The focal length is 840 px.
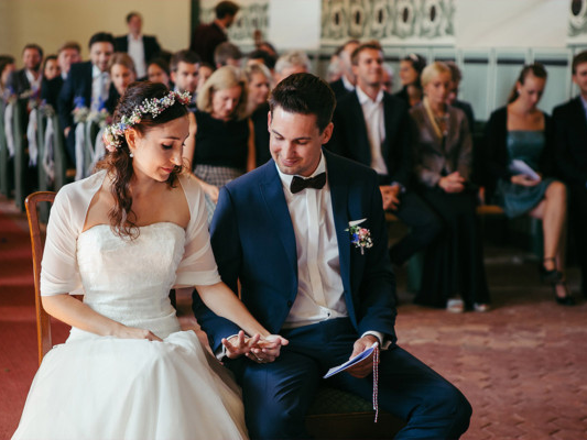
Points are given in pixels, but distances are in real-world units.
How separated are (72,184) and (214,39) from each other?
7309 millimetres

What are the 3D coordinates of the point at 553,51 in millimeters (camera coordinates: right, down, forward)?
(2207, -1436, 7165)

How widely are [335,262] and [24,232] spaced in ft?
18.0

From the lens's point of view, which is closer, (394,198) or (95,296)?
(95,296)

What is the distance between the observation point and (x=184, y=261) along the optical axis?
2.69 m

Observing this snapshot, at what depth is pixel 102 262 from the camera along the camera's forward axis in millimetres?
2565

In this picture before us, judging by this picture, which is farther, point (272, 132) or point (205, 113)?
point (205, 113)

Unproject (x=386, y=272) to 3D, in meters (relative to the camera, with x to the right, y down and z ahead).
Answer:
(0.31, 0.18, 2.86)

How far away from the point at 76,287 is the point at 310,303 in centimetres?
75

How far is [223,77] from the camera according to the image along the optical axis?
204 inches

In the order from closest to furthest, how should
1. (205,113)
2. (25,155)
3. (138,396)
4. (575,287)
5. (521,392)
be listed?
(138,396)
(521,392)
(205,113)
(575,287)
(25,155)

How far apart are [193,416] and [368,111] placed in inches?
146

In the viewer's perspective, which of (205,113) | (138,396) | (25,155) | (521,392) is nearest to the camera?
(138,396)

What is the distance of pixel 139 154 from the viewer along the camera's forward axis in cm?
260

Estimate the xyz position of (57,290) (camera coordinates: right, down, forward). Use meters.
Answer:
(-0.72, 0.22, 2.56)

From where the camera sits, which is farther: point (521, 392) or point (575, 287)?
point (575, 287)

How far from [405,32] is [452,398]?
7.34 metres

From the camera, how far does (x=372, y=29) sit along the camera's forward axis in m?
10.1

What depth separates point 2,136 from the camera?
967cm

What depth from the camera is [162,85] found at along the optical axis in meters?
2.62

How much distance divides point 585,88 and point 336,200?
4021mm

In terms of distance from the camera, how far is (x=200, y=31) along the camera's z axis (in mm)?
9713

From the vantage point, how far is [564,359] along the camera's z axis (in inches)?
181
